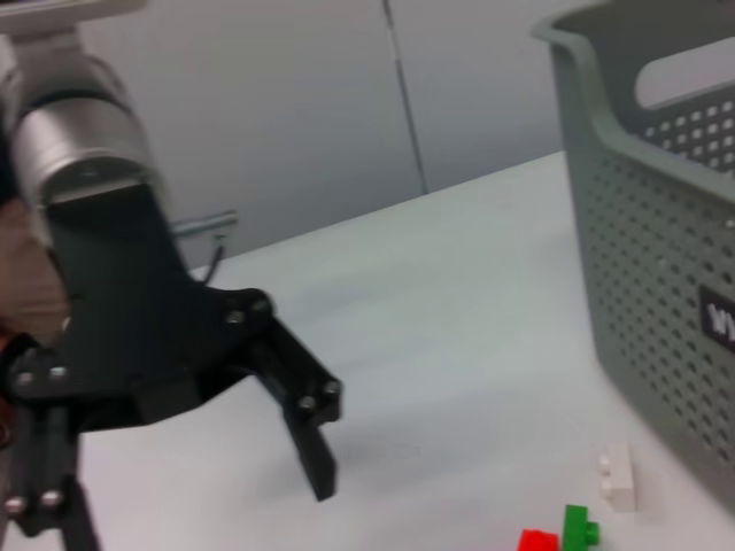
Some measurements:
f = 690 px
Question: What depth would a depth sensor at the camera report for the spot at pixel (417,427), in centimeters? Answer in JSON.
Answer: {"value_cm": 39.4}

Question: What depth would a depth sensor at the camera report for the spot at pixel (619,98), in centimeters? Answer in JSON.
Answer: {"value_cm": 36.6}

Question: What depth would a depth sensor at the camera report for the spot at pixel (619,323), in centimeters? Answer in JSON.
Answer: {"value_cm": 33.9}

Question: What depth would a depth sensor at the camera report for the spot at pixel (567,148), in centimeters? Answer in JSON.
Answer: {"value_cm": 33.7}

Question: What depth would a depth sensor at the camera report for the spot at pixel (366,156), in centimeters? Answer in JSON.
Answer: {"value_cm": 74.7}

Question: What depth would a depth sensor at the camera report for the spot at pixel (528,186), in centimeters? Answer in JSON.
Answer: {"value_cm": 65.6}

